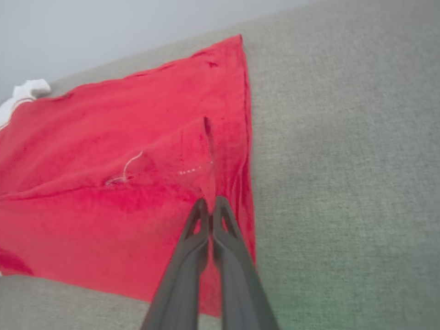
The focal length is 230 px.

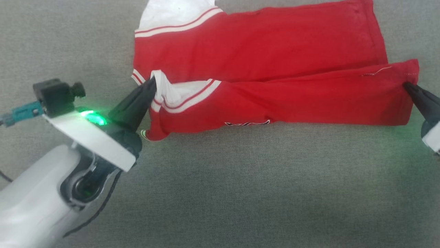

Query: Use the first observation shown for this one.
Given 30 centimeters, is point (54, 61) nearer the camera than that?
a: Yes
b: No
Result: b
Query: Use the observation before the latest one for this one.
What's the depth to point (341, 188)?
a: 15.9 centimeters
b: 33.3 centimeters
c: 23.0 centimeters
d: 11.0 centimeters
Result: a
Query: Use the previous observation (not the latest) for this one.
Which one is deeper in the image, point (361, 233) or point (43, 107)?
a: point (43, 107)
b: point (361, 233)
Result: a
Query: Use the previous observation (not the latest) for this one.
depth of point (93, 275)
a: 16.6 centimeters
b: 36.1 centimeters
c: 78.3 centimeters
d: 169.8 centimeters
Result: a
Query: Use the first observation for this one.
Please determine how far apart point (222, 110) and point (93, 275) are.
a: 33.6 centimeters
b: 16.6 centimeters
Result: b
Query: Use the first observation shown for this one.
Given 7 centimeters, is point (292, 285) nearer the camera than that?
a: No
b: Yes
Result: a
